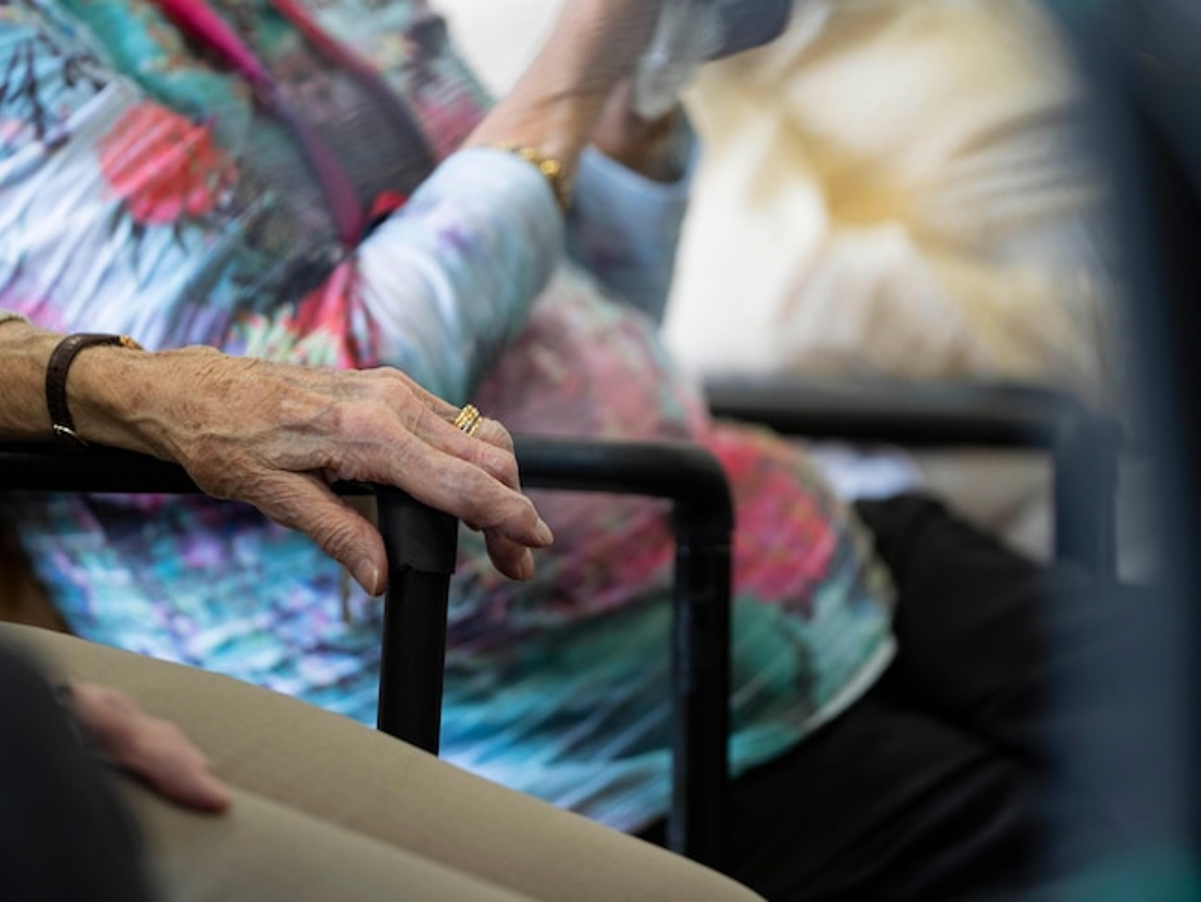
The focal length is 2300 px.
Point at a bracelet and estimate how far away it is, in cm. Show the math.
Pixel: (62, 380)
Edges: (52, 436), (92, 333)
Apparent size = sqrt((92 - 52)**2 + (436 - 333)**2) = 110 px
Real size ~ 5.0 cm
Depth = focal length * real size / apparent size = 2300 * 5.0 / 110 = 104.5 cm
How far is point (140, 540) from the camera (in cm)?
125.0
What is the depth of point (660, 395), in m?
1.451
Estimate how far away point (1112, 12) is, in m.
0.834
